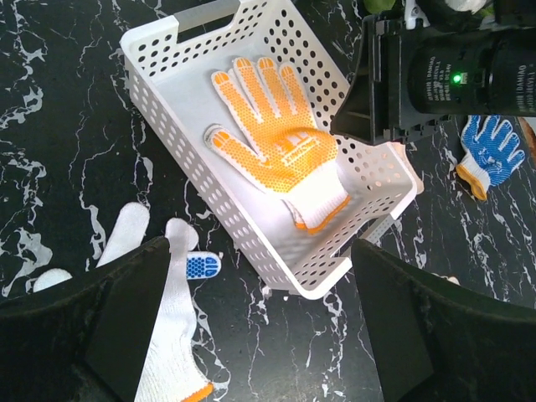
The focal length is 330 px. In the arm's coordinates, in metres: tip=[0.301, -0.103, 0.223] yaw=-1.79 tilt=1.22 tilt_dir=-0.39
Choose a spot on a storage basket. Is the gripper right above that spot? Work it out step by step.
Storage basket: at (170, 85)
Where the gripper would land: (185, 274)
Offset right in the image ≈ -0.025 m
Offset up in the image ≈ 0.216 m
Image right, in the arm's axes = (cos(yaw), sin(yaw)) = (cos(-1.79), sin(-1.79)) = (-0.217, -0.976)
Image up, in the arm's axes = (-sin(yaw), cos(yaw)) = (0.976, -0.217)
Move = offset right × image right + offset up × image up = -0.025 × (-0.217, -0.976) + 0.216 × (0.976, -0.217) = (0.216, -0.022) m
New position = tip + move = (0.301, -0.103) + (0.216, -0.022) = (0.517, -0.125) m
Distance to move = √(0.216² + (-0.022)²) = 0.217 m
Lined up (within 0.02 m)? 0.217 ≥ 0.02, so no
